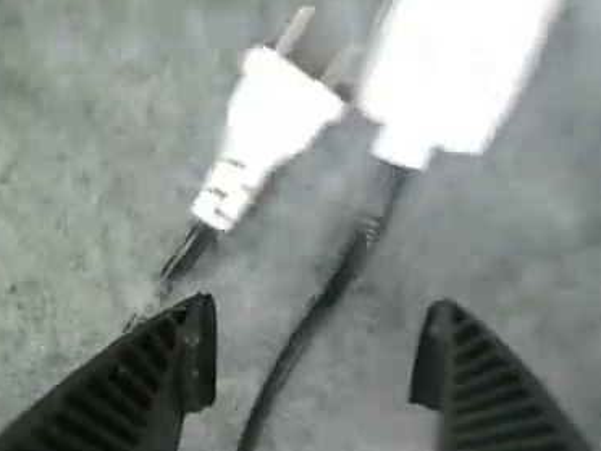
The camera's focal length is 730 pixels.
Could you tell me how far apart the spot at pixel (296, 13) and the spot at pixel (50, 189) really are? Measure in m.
Just about 0.069m.
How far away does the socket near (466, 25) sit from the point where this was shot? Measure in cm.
About 15.3cm.
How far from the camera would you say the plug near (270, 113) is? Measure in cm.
16.4cm, roughly.
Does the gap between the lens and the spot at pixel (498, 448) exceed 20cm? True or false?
False.
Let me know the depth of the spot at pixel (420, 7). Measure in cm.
I'd say 15.3cm.
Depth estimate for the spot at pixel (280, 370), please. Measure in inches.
I'd estimate 7.3in.
